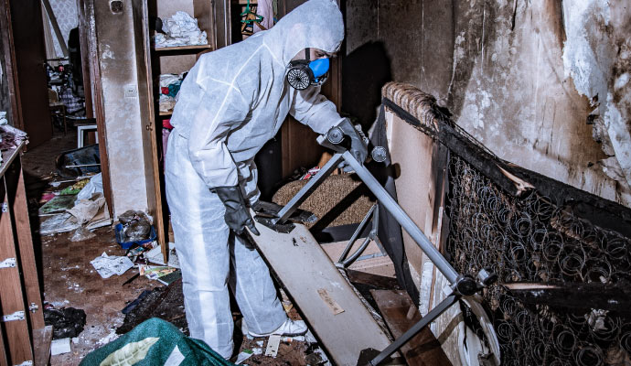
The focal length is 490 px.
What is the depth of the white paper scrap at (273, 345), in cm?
257.0
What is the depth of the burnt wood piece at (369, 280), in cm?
294.7
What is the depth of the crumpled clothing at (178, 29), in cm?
341.0
